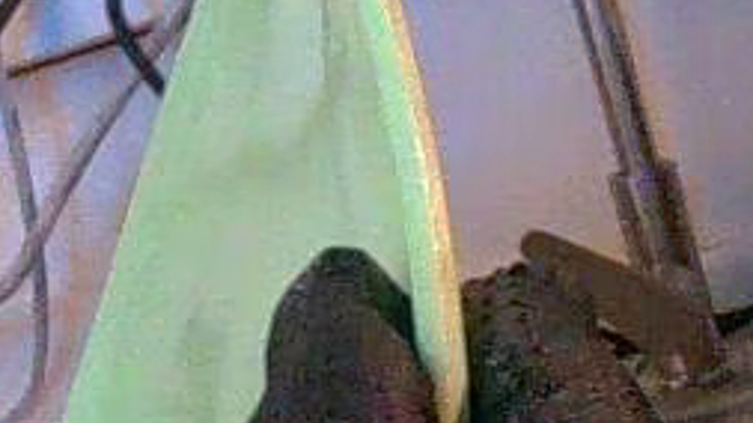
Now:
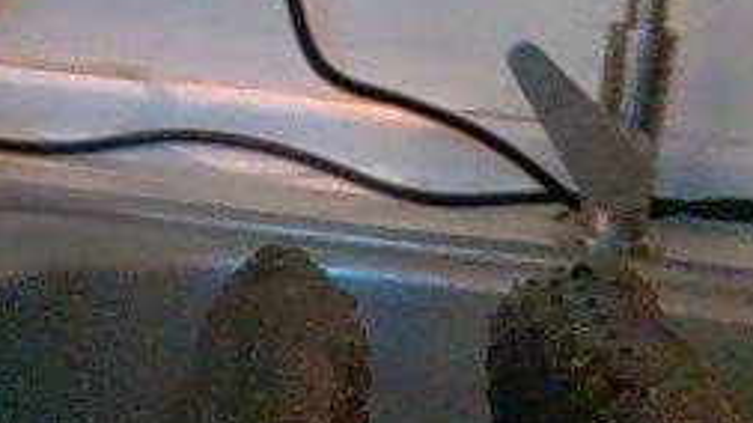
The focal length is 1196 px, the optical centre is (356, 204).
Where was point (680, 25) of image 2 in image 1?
[671, 152]
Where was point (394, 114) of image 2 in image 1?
hidden
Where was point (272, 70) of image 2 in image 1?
hidden
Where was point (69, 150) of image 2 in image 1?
out of view
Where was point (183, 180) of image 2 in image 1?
out of view
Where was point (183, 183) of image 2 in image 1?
out of view
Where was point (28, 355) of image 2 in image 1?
out of view
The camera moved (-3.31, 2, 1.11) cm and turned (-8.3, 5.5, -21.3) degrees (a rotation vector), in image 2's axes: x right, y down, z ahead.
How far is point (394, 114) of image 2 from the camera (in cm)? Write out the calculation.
Match in image 1: hidden, so can't triangulate
Estimated depth ≈ 50.0 cm
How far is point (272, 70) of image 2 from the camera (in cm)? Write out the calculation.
Match in image 1: hidden, so can't triangulate
Estimated depth ≈ 51.2 cm
